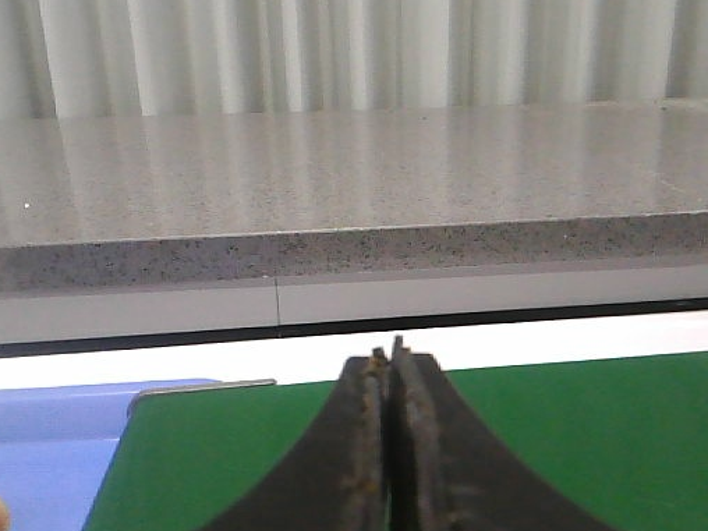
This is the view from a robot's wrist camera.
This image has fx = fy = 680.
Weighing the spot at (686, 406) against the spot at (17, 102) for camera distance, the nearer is the spot at (686, 406).
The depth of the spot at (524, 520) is 69 millimetres.
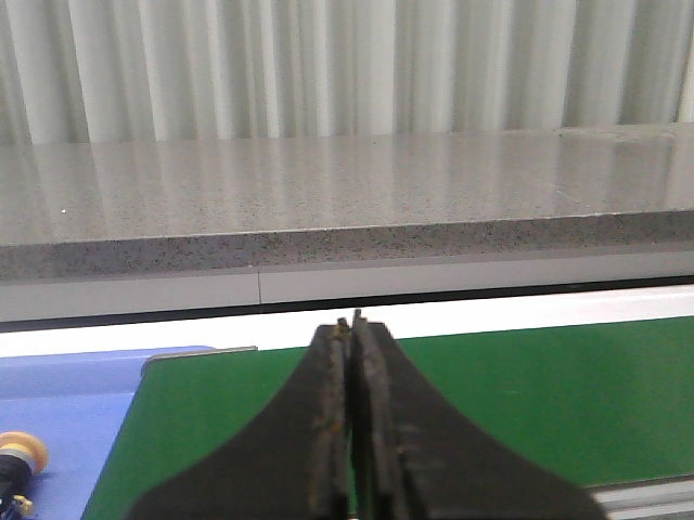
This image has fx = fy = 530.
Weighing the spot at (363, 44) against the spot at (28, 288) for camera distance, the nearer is the spot at (28, 288).
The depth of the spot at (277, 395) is 88 millimetres.
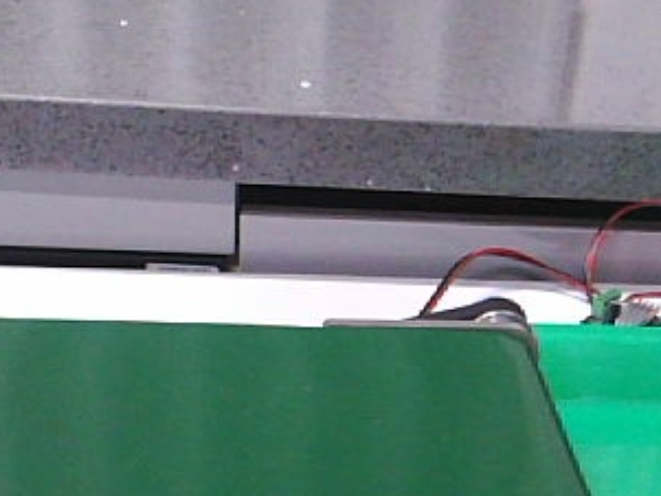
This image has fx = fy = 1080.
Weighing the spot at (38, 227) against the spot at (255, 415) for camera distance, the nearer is the spot at (255, 415).
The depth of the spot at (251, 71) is 600 millimetres.
